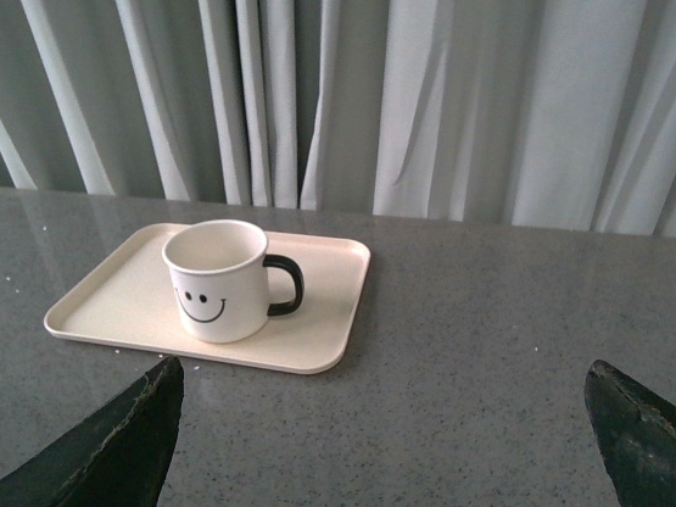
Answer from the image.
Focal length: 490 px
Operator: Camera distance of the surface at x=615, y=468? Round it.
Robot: The camera is 9 cm from the surface at x=615, y=468.
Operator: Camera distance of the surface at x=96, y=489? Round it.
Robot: The camera is 7 cm from the surface at x=96, y=489.
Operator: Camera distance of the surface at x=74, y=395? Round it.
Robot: The camera is 41 cm from the surface at x=74, y=395.
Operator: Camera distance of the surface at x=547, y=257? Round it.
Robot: The camera is 59 cm from the surface at x=547, y=257.
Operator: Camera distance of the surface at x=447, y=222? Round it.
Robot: The camera is 67 cm from the surface at x=447, y=222.
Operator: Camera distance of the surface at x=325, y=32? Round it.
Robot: The camera is 56 cm from the surface at x=325, y=32.
